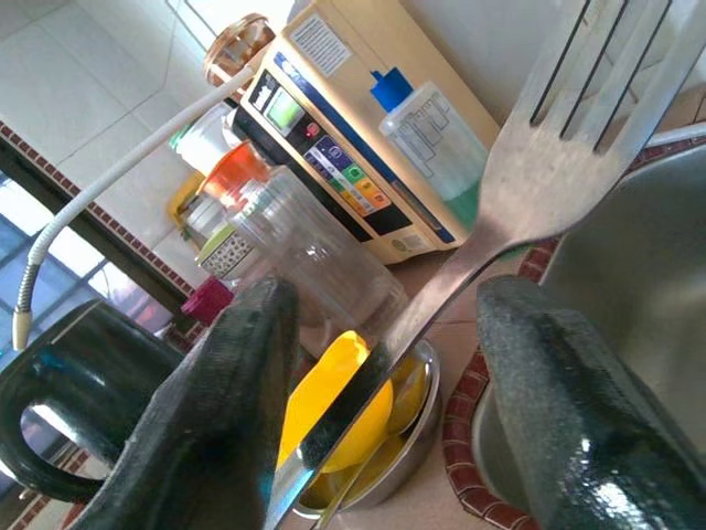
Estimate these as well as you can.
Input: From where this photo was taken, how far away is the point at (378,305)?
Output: 476 mm
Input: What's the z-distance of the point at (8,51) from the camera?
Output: 886 mm
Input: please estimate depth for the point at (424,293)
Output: 112 mm
